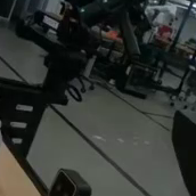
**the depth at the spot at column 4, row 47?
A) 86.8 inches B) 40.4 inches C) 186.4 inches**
C)

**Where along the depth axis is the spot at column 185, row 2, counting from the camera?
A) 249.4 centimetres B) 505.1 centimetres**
B)

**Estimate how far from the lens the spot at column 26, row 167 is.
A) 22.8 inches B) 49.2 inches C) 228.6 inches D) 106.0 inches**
A)

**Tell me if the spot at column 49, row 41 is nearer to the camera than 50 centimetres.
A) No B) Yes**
A)

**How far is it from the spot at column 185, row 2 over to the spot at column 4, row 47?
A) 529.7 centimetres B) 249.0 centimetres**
B)

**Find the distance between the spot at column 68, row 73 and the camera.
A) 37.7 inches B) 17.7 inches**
A)

